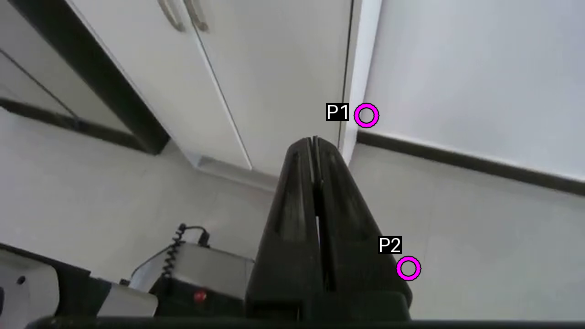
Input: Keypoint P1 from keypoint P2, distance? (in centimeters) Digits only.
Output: 47.2
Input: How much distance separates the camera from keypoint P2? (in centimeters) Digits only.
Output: 86.5
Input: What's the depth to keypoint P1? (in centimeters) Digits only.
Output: 92.1
